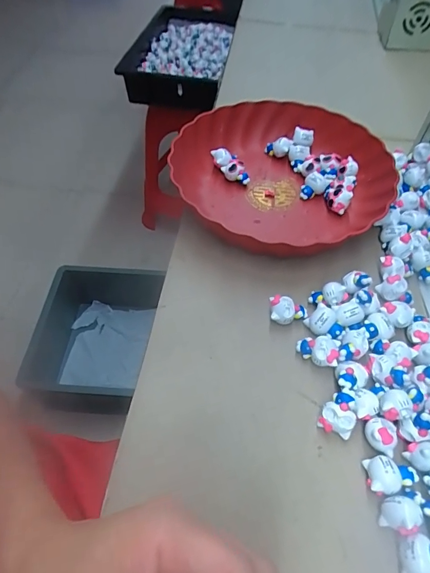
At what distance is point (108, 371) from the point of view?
112.1cm

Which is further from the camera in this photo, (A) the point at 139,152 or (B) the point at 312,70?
(A) the point at 139,152

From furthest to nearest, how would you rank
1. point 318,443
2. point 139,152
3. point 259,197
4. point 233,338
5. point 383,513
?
1. point 139,152
2. point 259,197
3. point 233,338
4. point 318,443
5. point 383,513

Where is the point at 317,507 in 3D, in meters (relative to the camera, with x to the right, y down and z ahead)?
(0.073, 0.157, 0.281)

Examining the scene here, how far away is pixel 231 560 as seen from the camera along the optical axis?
0.16m

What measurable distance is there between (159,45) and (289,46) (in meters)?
0.45

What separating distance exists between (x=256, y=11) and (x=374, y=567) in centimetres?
104.9

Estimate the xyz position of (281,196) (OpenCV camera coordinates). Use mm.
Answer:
(80, -108, 471)

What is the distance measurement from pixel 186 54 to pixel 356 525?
1.08 meters

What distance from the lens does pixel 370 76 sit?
3.030 feet

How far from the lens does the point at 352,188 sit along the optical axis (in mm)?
458

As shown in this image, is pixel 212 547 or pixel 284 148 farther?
pixel 284 148

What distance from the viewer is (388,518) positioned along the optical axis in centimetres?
26.7

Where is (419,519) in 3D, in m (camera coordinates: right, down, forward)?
(0.133, 0.152, 0.259)

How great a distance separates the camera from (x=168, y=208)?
1.37 m

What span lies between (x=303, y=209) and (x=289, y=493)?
0.985ft

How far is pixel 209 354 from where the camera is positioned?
34.8 centimetres

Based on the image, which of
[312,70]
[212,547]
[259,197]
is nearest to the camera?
[212,547]

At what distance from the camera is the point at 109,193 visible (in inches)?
59.66

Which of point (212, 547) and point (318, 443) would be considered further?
point (318, 443)

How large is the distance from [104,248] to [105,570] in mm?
1504

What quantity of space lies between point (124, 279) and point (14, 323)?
392mm

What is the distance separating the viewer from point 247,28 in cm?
75.9
